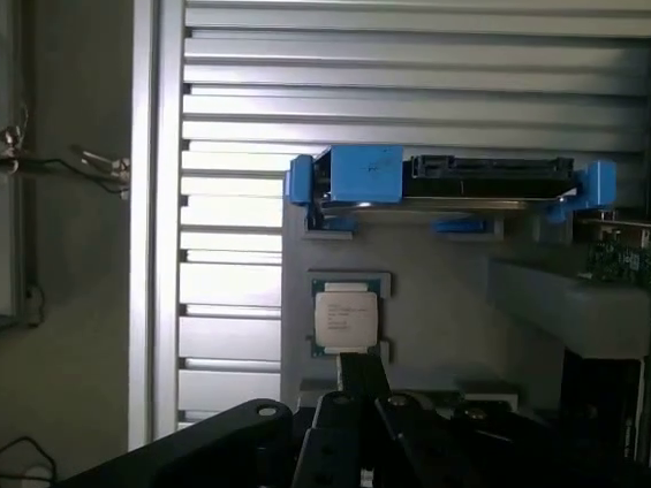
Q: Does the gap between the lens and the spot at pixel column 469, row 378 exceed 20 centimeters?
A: yep
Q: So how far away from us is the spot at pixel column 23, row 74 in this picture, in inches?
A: 42.1 inches
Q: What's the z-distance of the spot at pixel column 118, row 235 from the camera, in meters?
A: 1.156 meters
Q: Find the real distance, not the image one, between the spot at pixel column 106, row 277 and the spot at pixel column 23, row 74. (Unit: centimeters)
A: 53.1 centimeters
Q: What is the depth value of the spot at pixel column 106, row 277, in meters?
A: 1.163 meters
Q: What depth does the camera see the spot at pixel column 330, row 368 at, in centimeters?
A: 31.9 centimeters
